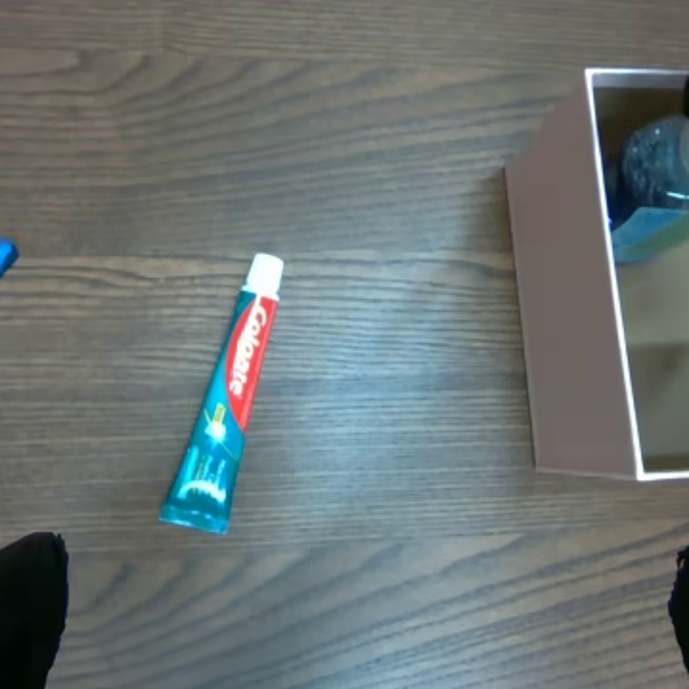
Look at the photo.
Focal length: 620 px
If the bottle near 684,182 and the toothpaste tube near 203,490 were swept leftward together in the camera's view, which of the bottle near 684,182 or the toothpaste tube near 203,490 would be at the back, liable to be bumped from behind?
The bottle
Suppose a camera move to centre the bottle near 684,182 is too large. Which side of centre will the bottle near 684,182 end up on, right or left?
Left
Cutting away the image from the top down, is the toothpaste tube near 203,490 gone before the bottle near 684,182?
No
